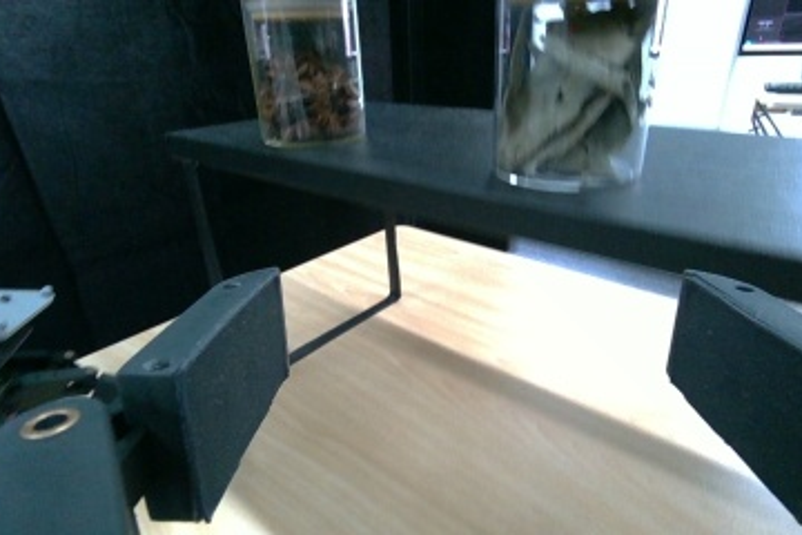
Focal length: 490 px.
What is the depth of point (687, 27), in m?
1.497
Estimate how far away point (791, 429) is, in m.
0.070
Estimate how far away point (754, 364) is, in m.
0.077
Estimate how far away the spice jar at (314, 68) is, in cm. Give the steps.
Actual size ≈ 6.1 cm
Opposite edges: (253, 74), (360, 65)
Size in pixels = √((360 - 253)² + (74 - 65)²) = 107 px
Depth = focal length · actual size / size in pixels = 490 · 6.1 / 107 = 27.9 cm
